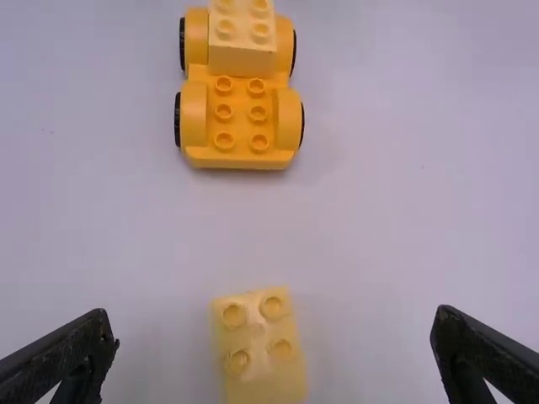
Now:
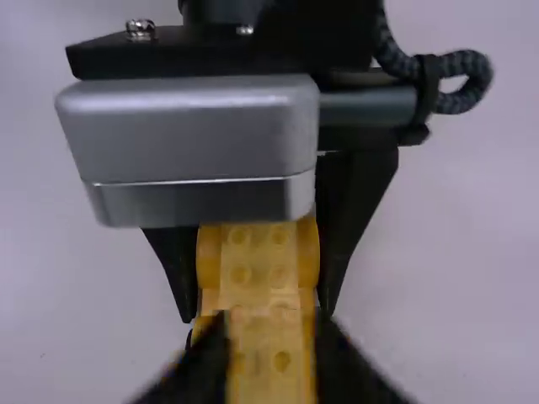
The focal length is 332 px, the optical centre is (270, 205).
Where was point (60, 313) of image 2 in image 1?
[57, 102]
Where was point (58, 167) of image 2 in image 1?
out of view
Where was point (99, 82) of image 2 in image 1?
moved
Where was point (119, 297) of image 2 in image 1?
[116, 93]
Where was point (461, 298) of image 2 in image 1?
[415, 117]
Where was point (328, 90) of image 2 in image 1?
moved
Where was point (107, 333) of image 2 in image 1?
[105, 120]
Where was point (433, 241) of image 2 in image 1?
[393, 77]
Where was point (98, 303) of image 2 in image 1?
[96, 96]
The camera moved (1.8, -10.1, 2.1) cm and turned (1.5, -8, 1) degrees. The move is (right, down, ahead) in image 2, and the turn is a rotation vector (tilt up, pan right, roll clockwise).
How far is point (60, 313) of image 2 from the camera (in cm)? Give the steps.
In image 1: (57, 102)
Lens distortion: small
Corrected for the turn = (57, 102) rotated by (-1.5, 8, -1) degrees = (117, 122)
Parallax in y = 122 − 313 = -191 px
Pixels from centre = 122 − 205 = -83 px
Depth = (focal length × move down − pixels from centre × move ahead) / parallax = (332 × (-10.1) − (-83) × 2.1) / (-191) = (-3353.2 − (-174.3)) / (-191) = -3178.9 / (-191) = 16.6 cm
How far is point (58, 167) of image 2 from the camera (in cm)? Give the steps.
In image 1: out of view, so can't triangulate
Depth ≈ 19.2 cm
